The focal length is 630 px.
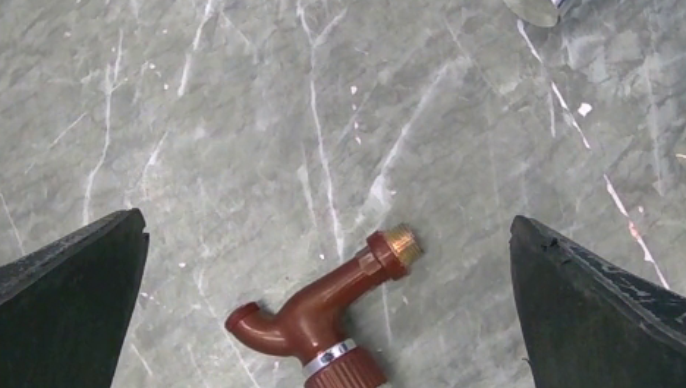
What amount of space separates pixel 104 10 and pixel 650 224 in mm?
337

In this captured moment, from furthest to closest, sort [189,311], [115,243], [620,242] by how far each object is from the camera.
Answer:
[189,311], [620,242], [115,243]

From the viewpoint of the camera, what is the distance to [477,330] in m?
0.334

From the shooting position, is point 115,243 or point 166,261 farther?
point 166,261

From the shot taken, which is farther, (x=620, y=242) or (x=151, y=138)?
(x=151, y=138)

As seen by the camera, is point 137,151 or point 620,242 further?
point 137,151

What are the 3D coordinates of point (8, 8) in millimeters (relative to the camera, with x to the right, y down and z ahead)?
(-210, -117, 391)

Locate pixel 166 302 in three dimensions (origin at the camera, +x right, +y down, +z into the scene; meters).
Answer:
(-0.097, 0.059, 0.355)

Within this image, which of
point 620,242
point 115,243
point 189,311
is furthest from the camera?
point 189,311

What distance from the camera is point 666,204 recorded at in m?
0.331

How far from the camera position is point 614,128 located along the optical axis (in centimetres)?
33.9

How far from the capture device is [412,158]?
0.349m

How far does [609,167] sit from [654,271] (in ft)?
0.191

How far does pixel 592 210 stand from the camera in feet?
1.099

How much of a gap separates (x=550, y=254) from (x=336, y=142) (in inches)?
9.56

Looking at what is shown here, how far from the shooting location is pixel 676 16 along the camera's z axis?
343mm

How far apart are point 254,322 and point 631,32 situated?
0.848ft

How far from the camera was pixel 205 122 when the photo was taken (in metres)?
0.366

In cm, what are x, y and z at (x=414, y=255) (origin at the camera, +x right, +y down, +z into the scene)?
(3.6, 3.1, 32.4)

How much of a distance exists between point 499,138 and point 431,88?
47 mm

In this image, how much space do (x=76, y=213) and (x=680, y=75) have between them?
0.348 meters

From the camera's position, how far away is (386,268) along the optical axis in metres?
0.321

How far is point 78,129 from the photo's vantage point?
1.228 ft
